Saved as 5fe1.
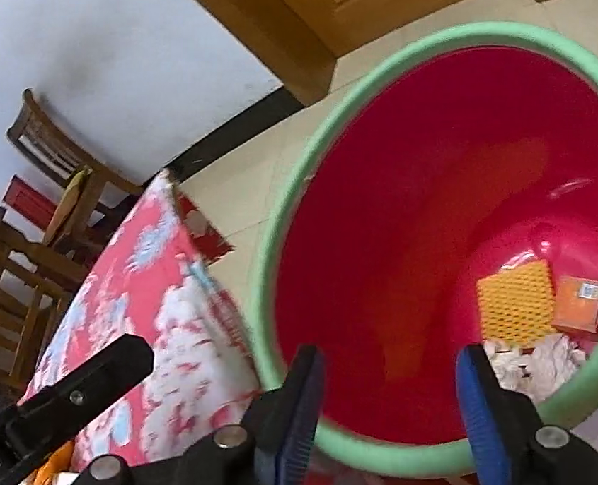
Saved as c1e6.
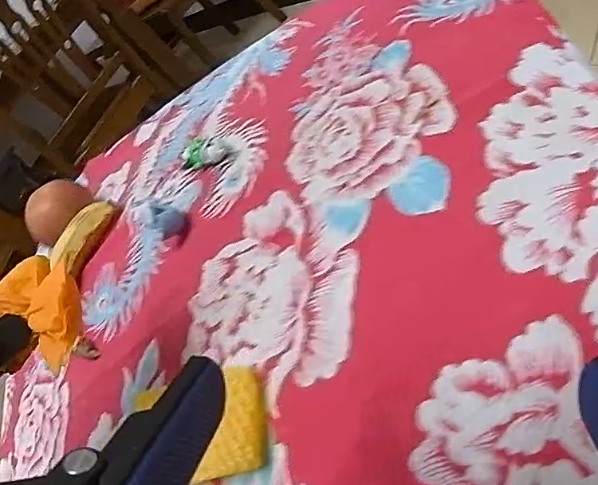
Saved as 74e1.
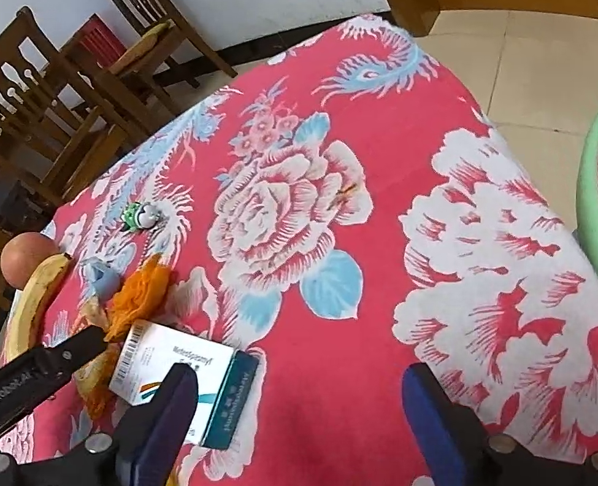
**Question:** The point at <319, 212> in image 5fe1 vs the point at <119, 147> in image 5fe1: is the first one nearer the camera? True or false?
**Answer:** true

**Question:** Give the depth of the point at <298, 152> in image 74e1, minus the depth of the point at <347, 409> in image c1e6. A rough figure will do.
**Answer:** 51 mm

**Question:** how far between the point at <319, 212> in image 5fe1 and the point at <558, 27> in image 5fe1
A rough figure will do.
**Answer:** approx. 1023 mm

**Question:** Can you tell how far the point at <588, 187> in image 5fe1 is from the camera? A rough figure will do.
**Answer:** approx. 288 mm

